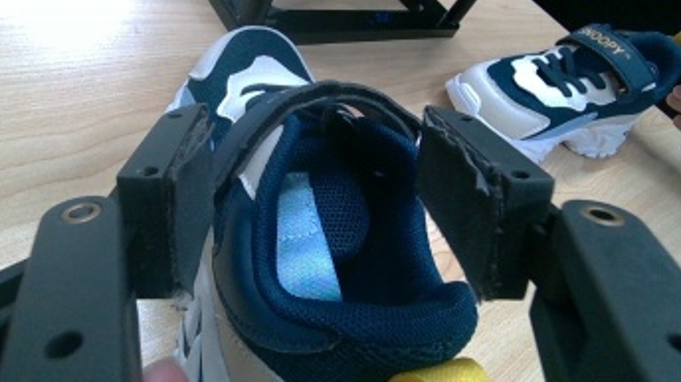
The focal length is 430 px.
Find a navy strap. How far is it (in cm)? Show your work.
Pixel: (596, 38)
Opposite edges: (578, 29), (646, 89)
Apparent size = sqrt((646 - 578)**2 + (89 - 29)**2) = 91 px
Actual size ~ 7.0 cm
Distance = focal length * actual size / apparent size = 430 * 7.0 / 91 = 33.1 cm
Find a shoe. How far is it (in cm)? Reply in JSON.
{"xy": [571, 94], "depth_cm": 32.7}
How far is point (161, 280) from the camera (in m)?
0.080
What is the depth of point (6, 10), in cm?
24.5
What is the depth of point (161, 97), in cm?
24.8
